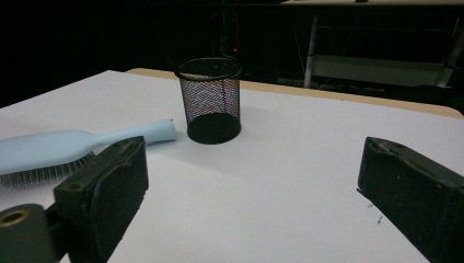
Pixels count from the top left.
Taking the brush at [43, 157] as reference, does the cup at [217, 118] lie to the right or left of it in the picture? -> Right.
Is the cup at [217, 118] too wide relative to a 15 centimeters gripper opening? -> Nope.
